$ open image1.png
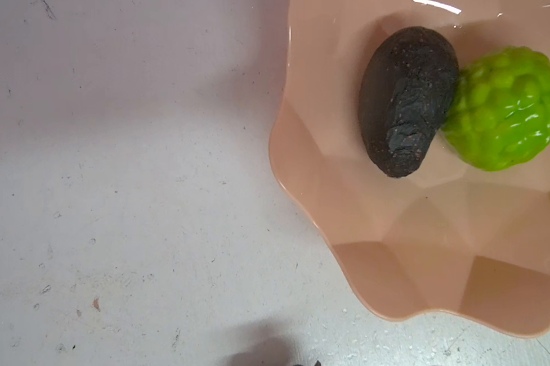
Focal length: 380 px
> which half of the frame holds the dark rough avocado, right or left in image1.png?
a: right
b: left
a
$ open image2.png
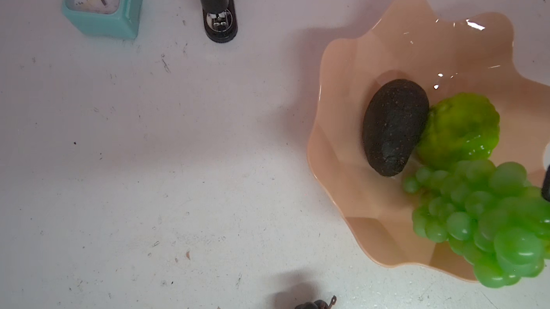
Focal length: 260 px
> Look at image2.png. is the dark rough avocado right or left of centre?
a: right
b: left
a
